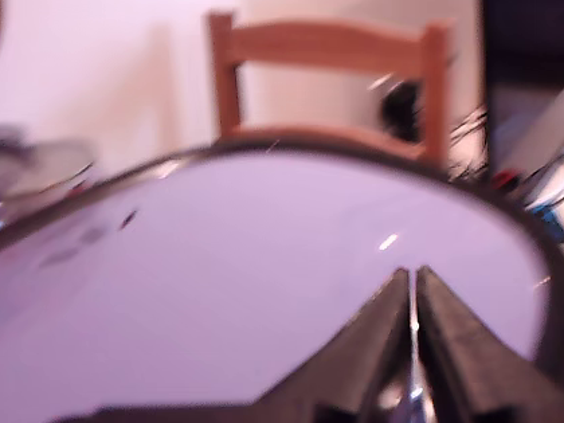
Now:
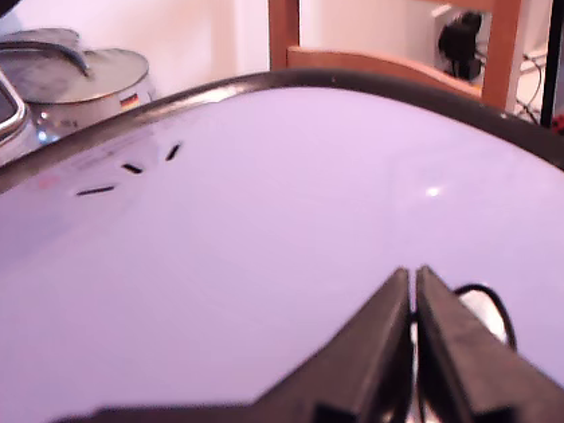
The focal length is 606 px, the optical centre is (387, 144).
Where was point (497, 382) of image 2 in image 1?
on the gripper
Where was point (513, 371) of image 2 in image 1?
on the gripper
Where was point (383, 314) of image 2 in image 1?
on the gripper
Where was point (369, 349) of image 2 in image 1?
on the gripper
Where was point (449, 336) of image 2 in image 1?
on the gripper
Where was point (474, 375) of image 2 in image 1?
on the gripper
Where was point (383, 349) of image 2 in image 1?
on the gripper
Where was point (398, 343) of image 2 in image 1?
on the gripper
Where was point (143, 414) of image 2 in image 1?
on the gripper
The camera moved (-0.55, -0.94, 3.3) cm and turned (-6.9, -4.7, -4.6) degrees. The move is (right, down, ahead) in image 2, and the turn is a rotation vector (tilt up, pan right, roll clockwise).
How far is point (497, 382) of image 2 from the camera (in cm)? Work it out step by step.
Same point in image 1: it moves with the camera, so can't triangulate
Depth ~ 8.4 cm
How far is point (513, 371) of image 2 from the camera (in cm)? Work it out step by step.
Same point in image 1: it moves with the camera, so can't triangulate
Depth ~ 8.6 cm
